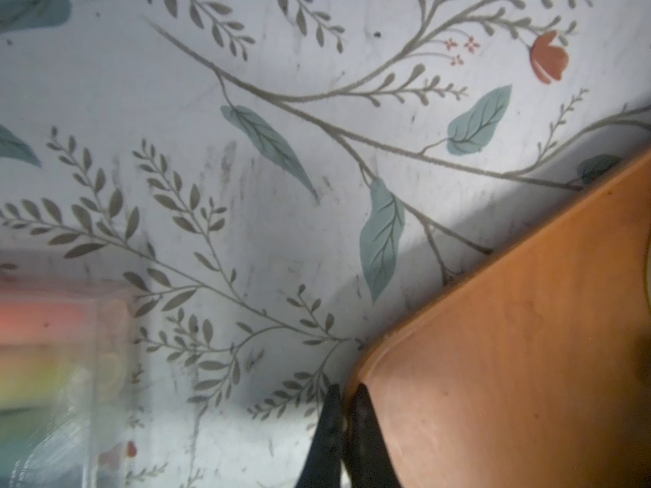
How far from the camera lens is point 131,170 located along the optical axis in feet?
0.307

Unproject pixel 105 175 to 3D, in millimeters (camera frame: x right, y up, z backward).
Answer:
(-70, 21, -93)

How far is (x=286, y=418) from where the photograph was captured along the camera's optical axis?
101 millimetres

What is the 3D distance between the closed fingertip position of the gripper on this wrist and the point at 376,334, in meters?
0.024

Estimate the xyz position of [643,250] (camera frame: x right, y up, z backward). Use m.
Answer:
(0.125, -0.002, -0.097)

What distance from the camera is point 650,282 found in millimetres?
97

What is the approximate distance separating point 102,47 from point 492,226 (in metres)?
0.142

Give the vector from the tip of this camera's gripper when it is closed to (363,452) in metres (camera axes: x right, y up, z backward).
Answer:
(0.003, 0.004, 0.029)

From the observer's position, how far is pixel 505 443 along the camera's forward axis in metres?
0.101

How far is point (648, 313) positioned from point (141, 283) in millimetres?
190

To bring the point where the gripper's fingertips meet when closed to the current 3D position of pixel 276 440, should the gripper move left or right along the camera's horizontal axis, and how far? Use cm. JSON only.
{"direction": "left", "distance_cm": 2.4}

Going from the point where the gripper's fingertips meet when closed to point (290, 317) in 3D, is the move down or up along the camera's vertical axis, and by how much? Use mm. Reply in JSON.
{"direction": "up", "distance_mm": 27}

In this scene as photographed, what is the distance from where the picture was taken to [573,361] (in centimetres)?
9.9

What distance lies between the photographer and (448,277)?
9.9 cm

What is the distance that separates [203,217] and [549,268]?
0.413 ft

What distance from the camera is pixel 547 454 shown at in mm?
102

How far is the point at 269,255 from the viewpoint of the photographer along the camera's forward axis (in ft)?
0.318

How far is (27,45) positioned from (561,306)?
0.197m

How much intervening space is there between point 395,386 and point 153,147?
11.2 centimetres

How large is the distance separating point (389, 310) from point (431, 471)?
61mm

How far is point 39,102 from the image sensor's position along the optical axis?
92 mm

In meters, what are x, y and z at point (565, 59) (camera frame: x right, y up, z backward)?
(0.090, 0.065, -0.096)
